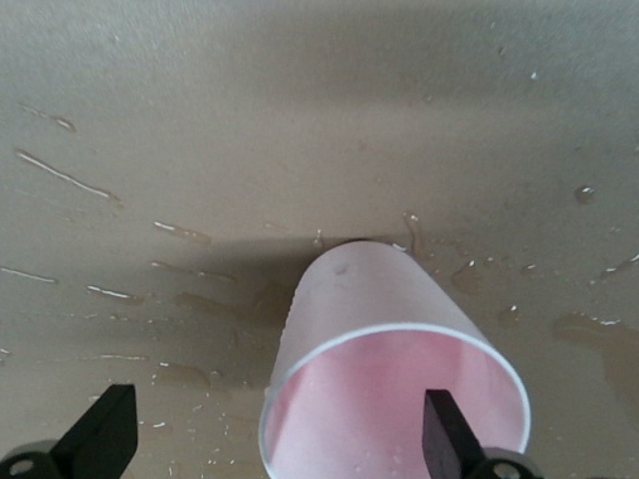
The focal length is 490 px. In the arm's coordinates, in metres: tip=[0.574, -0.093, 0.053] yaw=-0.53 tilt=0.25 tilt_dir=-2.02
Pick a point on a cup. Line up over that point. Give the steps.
Cup: at (342, 414)
Spot straight below the gripper: (280, 415)
Offset right in the picture: about 0.022 m
Offset up in the picture: about -0.017 m
Picture right, in the arm's axes = (cos(yaw), sin(yaw)) = (cos(-0.53), sin(-0.53)) = (0.863, -0.506)
Picture up, in the arm's axes = (-sin(yaw), cos(yaw)) = (0.506, 0.863)
Move = offset right * picture right + offset up * picture up = 0.022 * (0.863, -0.506) + (-0.017) * (0.506, 0.863) = (0.010, -0.026) m
Goal = tip + move = (0.574, -0.093) + (0.010, -0.026) = (0.584, -0.119) m
Distance to move = sqrt(0.010^2 + (-0.026)^2) = 0.028 m
Lined up before moving (within 0.02 m)? 0.028 >= 0.02, so no
